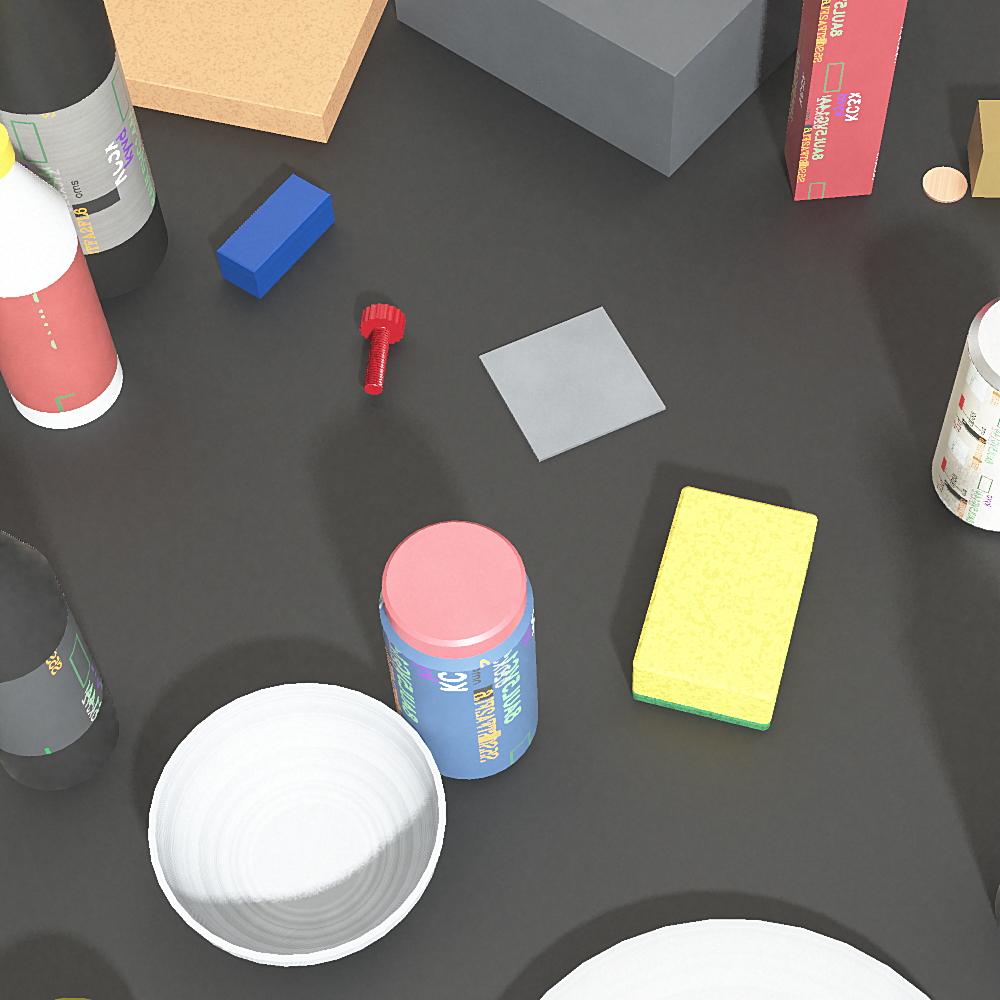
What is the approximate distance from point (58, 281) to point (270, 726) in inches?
9.52

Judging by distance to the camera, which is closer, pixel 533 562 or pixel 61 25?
pixel 61 25

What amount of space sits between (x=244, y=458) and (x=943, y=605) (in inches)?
14.50

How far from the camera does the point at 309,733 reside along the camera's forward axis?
3.107 feet

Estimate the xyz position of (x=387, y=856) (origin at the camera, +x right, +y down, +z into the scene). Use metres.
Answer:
(-0.052, 0.166, 0.930)

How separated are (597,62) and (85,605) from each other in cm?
41.0

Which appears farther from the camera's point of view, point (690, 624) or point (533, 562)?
point (533, 562)

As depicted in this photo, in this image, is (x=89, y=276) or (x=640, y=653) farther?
(x=89, y=276)

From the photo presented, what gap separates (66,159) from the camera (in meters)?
1.018

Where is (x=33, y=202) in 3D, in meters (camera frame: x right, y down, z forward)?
(-0.221, -0.141, 0.949)

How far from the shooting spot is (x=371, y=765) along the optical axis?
0.943 meters

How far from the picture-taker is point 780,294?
1.101 metres

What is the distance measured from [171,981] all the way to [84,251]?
15.69 inches

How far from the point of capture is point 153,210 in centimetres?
109.8

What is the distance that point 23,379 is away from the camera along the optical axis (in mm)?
1034

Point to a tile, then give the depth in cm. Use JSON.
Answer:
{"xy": [571, 383], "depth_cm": 107.2}

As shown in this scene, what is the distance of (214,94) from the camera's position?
116.1 centimetres

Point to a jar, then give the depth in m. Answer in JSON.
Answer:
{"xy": [462, 646], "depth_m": 0.840}

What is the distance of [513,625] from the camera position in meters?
0.851
